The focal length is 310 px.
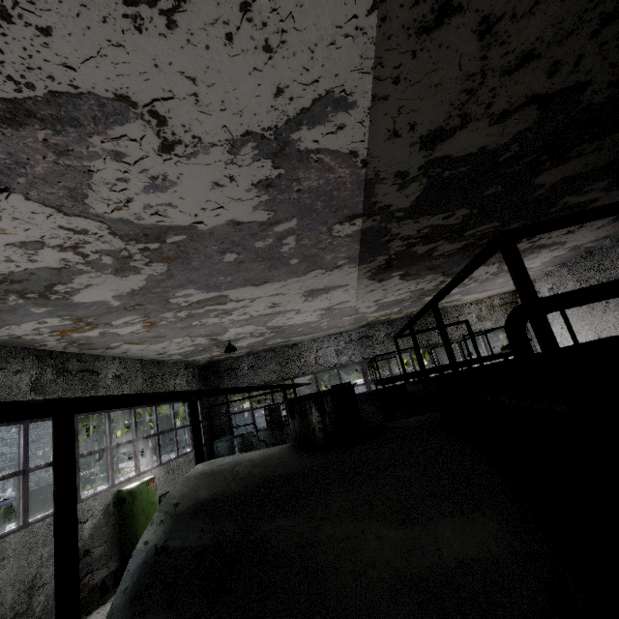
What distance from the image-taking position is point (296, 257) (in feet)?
21.4

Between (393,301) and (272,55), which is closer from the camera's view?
(272,55)

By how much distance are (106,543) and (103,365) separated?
5343mm

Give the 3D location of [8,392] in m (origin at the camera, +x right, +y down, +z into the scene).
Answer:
(-7.33, 2.01, 7.53)

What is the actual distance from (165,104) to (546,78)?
403 centimetres

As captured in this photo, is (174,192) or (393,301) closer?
(174,192)

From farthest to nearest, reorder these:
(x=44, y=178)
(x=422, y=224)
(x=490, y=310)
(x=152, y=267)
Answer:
(x=490, y=310)
(x=422, y=224)
(x=152, y=267)
(x=44, y=178)

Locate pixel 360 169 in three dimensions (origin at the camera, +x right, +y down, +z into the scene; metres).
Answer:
(0.69, -1.91, 4.22)

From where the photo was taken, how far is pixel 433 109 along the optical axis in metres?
3.49

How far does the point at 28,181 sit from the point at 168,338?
315 inches

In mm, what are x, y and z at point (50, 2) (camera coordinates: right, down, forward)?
(-1642, -1949, 1964)

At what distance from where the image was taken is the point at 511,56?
10.0ft

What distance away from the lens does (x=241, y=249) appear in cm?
562

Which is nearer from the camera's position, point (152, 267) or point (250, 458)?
point (250, 458)

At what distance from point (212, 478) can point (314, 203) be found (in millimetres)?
3833

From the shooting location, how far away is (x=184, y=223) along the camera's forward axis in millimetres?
4516

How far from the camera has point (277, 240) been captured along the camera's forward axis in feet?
18.4

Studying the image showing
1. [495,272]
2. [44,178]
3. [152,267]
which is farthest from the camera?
[495,272]

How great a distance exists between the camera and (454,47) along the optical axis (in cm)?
284

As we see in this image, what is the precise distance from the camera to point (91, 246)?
4.54m

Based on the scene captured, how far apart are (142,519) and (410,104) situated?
13.1m

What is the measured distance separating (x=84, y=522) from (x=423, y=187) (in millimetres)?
11902

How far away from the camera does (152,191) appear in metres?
3.76
